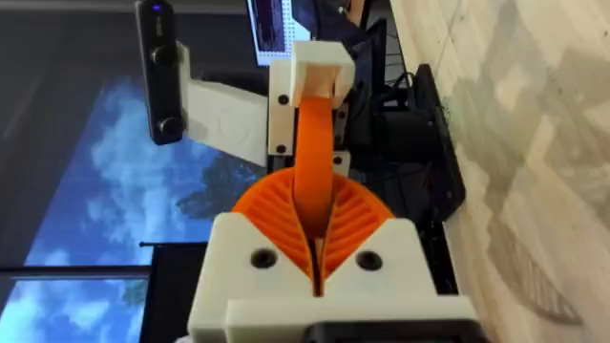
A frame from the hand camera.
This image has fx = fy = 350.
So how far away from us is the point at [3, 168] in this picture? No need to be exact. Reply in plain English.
The point at [3, 168] sits 2.2 m from the camera.
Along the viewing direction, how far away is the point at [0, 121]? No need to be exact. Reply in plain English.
The z-distance from the camera to the point at [0, 121] is 2.3 m.
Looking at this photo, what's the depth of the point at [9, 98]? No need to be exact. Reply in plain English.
The point at [9, 98] lies at roughly 2.4 m from the camera.
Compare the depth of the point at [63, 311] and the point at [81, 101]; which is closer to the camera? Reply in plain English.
Between the point at [63, 311] and the point at [81, 101], the lens is nearest to the point at [63, 311].
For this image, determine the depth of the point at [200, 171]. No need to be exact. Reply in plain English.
The depth of the point at [200, 171] is 2.4 m.
